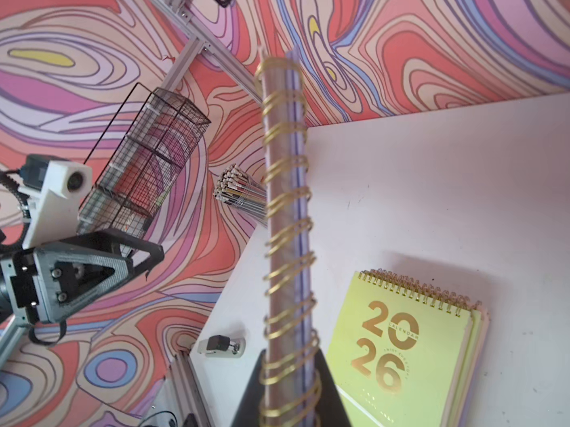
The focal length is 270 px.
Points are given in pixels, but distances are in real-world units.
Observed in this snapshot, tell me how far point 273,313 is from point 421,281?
36.6 centimetres

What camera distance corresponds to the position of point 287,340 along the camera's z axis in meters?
0.073

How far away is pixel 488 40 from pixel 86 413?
1.105 metres

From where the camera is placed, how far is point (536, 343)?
10.60 inches

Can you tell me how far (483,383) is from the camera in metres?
0.286

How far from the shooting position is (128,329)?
730 mm

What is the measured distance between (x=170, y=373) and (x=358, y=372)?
0.643 meters

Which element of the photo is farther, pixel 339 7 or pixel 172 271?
pixel 172 271

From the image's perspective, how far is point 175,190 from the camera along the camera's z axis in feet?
2.425

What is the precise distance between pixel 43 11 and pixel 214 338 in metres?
0.717

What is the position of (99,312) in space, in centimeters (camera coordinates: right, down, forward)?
(-45.7, 22.9, 69.1)

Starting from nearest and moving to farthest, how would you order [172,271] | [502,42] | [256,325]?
[502,42]
[256,325]
[172,271]

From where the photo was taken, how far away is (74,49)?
58.8 cm

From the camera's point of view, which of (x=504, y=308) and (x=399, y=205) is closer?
(x=504, y=308)

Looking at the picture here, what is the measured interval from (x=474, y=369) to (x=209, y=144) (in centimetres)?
71.8

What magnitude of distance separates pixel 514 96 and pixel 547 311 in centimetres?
31.2

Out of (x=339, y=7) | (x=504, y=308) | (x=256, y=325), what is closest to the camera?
(x=504, y=308)

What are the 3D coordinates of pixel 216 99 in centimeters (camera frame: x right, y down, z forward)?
(-18.9, -29.5, 75.7)

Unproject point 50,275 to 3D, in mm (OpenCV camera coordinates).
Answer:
(-219, 54, 262)

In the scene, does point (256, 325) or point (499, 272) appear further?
point (256, 325)

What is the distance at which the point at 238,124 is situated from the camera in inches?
31.46

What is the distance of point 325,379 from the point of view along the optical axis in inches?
3.00

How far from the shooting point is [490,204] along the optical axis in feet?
1.167
